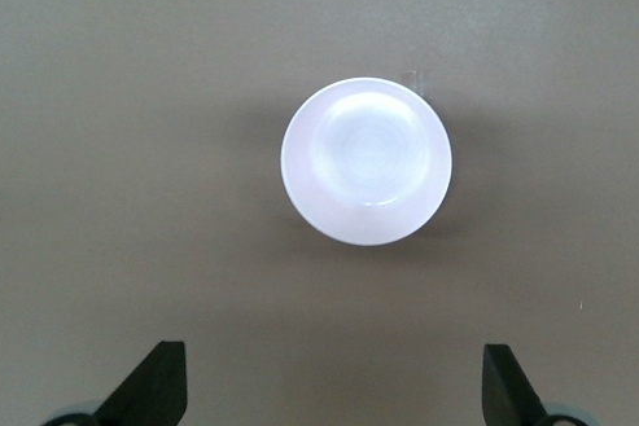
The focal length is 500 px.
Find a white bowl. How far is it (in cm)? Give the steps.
Pixel: (366, 150)
Edge pixels: (281, 161), (451, 161)
Size in pixels = 451 - 281 = 170 px
Physical size ~ 12.0 cm
Depth = focal length * physical size / size in pixels = 500 * 12.0 / 170 = 35.3 cm
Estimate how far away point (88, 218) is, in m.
0.420
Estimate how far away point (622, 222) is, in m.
0.391
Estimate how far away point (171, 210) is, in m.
0.414
